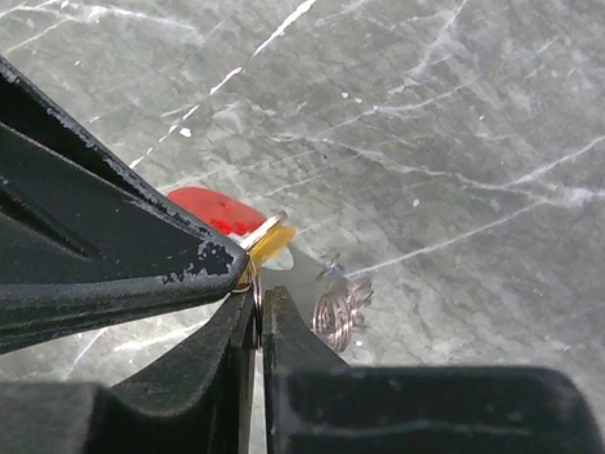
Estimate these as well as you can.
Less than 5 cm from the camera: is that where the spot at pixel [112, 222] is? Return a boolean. false
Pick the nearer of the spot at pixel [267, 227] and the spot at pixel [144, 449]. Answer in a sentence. The spot at pixel [144, 449] is nearer the lens.
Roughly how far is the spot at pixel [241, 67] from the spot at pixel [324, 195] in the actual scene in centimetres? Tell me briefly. About 11.4 cm, straight-line.
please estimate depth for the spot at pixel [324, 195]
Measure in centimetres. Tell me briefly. Estimated at 37.4 cm.
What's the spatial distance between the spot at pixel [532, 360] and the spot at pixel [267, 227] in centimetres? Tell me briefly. Around 28.4 cm, point to point.
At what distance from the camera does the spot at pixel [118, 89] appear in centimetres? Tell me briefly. Around 38.9 cm.
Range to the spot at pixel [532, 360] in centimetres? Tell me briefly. 35.9 cm from the camera.
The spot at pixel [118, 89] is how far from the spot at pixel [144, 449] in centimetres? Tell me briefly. Approximately 38.6 cm.
